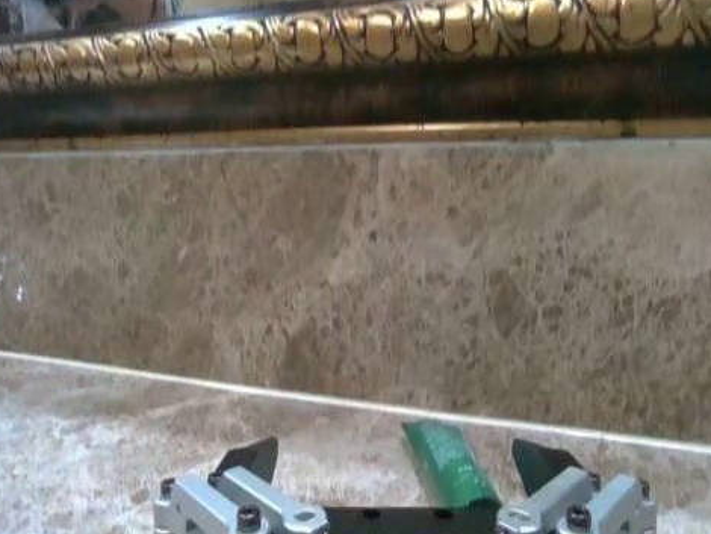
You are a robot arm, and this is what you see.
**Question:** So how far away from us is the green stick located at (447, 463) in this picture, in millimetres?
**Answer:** 230 mm.

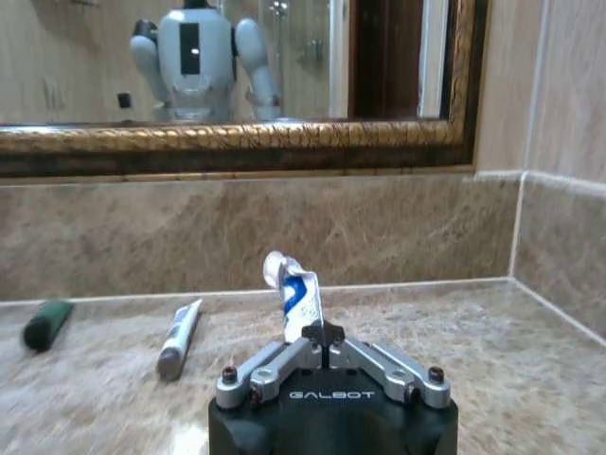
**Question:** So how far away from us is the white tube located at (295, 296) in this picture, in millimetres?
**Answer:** 287 mm.

